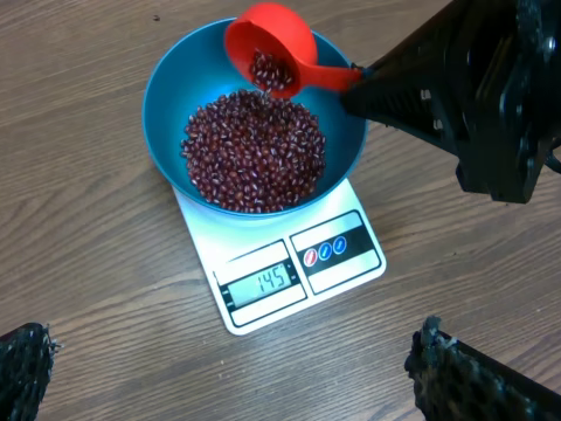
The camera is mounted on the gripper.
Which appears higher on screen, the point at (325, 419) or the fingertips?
The fingertips

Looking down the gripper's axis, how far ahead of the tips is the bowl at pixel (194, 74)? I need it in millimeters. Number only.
271

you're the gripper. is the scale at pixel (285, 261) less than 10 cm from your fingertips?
No

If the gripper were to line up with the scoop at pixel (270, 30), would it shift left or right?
right

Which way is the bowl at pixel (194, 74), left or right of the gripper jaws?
left

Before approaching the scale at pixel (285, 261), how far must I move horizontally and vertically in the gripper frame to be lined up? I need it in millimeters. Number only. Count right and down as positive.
(43, 113)

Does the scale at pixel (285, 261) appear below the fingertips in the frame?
No

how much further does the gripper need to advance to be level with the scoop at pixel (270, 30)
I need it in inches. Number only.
7.1

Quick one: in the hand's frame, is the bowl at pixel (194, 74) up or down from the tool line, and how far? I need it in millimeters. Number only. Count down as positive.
-35

